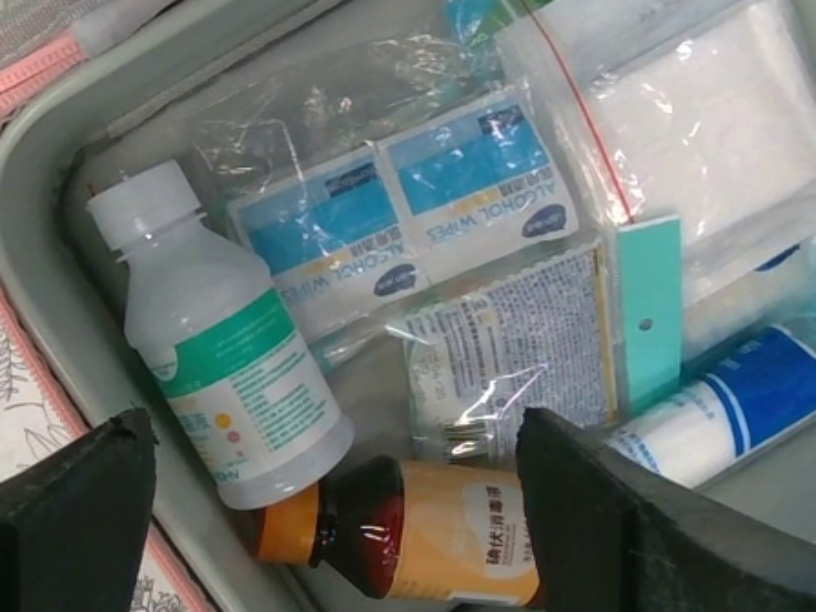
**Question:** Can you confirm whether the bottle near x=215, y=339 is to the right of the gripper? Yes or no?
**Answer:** no

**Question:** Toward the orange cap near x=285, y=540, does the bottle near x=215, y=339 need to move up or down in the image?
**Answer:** down

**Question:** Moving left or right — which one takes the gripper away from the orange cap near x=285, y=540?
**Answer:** right

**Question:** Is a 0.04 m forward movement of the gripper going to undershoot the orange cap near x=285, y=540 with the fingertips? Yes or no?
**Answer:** no

